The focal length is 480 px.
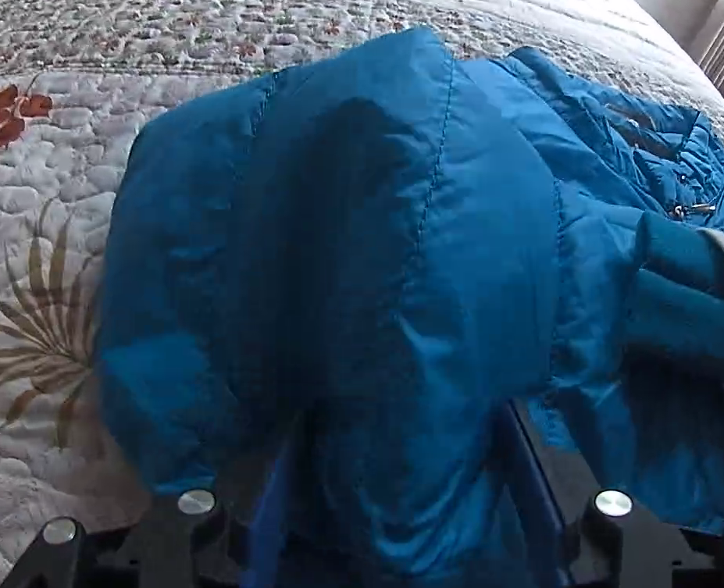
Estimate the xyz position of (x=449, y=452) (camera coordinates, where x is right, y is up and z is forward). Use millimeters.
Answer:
(18, -34, 97)

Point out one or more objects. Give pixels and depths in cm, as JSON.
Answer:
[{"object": "cuff", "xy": [683, 301], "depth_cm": 13.1}]

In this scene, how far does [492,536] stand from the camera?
0.352 feet

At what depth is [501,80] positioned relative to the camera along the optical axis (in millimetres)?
254

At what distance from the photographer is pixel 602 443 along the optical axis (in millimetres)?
124

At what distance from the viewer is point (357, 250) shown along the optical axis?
103 mm

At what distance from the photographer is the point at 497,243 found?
0.107 m

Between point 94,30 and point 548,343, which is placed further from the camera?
point 94,30

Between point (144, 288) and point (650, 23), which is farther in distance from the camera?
point (650, 23)

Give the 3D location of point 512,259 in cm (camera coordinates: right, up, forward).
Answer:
(3.5, 0.8, 10.9)

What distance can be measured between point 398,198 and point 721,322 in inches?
4.61

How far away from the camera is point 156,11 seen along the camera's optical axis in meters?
0.305

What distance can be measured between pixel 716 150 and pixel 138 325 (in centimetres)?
39.0

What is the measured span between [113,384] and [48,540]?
0.216 ft

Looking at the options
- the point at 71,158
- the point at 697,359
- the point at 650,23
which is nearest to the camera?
the point at 697,359

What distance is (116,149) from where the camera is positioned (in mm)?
217

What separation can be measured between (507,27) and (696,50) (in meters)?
1.833

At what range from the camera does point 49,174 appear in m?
0.202
